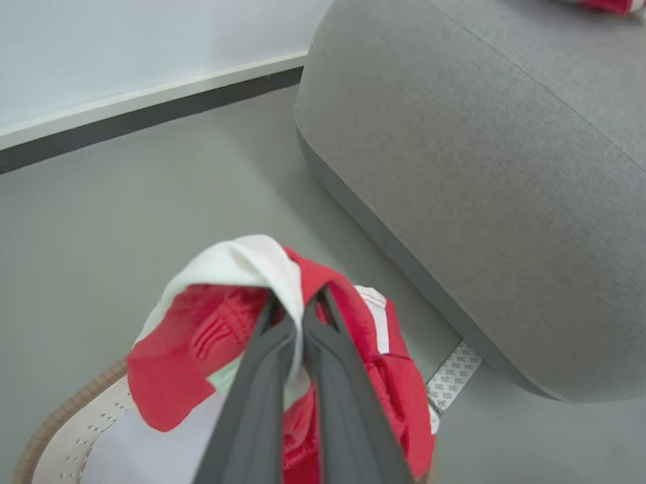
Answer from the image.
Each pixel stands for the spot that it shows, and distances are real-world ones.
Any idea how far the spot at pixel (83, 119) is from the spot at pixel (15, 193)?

approx. 146 millimetres

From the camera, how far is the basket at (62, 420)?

approx. 207 millimetres

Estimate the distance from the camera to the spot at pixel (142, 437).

approx. 285 millimetres

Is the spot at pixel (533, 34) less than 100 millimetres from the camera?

no

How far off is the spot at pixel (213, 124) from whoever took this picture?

approx. 611 millimetres

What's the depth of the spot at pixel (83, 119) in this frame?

approx. 461 millimetres

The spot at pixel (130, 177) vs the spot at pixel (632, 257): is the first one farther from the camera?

yes

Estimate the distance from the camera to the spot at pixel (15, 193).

approx. 426 millimetres

